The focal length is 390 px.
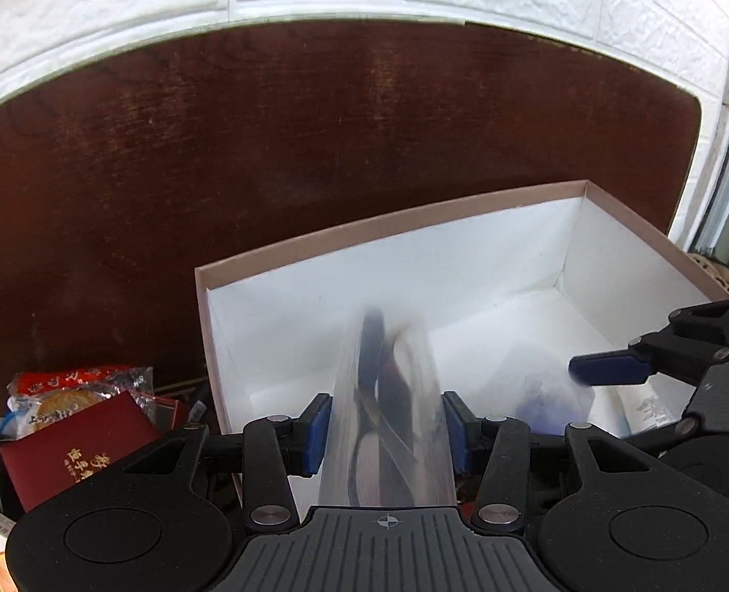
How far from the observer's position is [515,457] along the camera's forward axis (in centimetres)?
7.7

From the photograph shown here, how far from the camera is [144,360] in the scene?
0.795 feet

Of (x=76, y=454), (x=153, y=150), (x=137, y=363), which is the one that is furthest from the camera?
(x=137, y=363)

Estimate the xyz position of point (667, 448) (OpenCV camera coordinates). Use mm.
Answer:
(95, 48, 87)

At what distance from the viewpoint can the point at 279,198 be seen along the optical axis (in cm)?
21.4

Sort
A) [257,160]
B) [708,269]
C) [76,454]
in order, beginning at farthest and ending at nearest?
[708,269]
[257,160]
[76,454]

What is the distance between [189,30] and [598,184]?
336mm

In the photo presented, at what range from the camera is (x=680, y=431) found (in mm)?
87

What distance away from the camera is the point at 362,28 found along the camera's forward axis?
0.169 m

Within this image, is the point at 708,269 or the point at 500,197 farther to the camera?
the point at 708,269

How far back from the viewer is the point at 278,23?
0.154m

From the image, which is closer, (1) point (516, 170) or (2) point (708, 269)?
(1) point (516, 170)

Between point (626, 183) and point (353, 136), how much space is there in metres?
0.284

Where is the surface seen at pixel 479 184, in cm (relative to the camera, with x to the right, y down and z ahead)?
(8.0, -7.9, 25.5)

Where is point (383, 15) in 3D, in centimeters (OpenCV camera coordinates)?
(0.8, -15.2, 17.0)

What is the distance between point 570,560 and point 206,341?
0.509ft

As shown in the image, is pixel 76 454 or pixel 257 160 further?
pixel 257 160

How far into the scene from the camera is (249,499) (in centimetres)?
6.4

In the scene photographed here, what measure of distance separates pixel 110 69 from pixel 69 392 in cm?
18.7

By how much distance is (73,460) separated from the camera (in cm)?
12.2

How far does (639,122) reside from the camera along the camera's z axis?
26.8 centimetres

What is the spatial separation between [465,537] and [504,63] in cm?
25.2

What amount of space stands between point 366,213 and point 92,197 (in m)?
0.166
